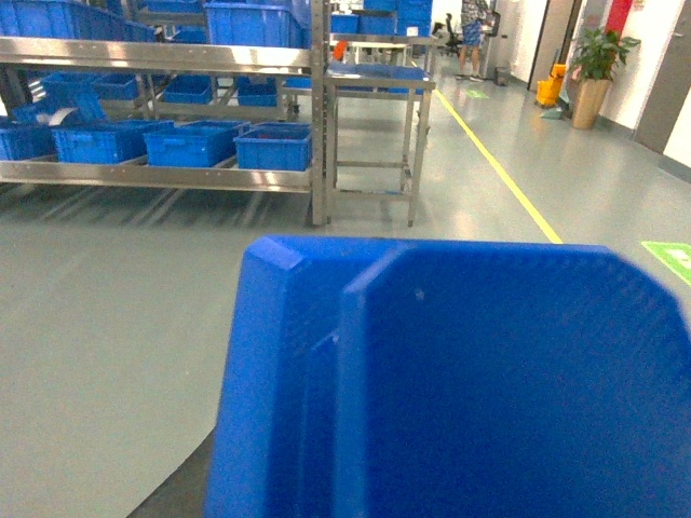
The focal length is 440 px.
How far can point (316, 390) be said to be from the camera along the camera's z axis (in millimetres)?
68

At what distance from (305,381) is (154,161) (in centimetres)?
237.6

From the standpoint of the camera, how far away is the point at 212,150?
219.1 centimetres

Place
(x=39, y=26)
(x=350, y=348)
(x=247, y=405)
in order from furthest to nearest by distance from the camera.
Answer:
(x=39, y=26)
(x=247, y=405)
(x=350, y=348)

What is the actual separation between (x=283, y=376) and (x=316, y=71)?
7.049ft

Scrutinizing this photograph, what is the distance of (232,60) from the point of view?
1852 millimetres

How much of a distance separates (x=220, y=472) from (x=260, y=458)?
1.1cm

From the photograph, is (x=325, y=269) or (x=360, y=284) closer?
(x=360, y=284)

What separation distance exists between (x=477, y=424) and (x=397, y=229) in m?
2.445

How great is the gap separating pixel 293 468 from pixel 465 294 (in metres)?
0.035

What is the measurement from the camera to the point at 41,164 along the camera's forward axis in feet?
6.913

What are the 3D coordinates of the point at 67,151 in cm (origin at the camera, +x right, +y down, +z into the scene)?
(-143.8, -59.8, 216.5)

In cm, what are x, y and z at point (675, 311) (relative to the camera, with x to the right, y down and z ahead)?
(4.6, 0.6, 6.2)

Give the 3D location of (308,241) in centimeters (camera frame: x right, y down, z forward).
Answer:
(-0.8, -0.5, 7.8)

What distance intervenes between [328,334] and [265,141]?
2149 mm

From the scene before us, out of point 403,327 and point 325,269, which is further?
point 325,269

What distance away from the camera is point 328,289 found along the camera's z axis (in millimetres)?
73

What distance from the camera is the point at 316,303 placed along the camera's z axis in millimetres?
72

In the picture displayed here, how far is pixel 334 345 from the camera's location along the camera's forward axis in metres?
0.072

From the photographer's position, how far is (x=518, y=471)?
5.4cm

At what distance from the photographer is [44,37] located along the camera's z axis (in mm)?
1832

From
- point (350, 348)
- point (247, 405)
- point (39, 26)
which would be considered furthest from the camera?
point (39, 26)

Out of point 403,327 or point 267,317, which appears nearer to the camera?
point 403,327
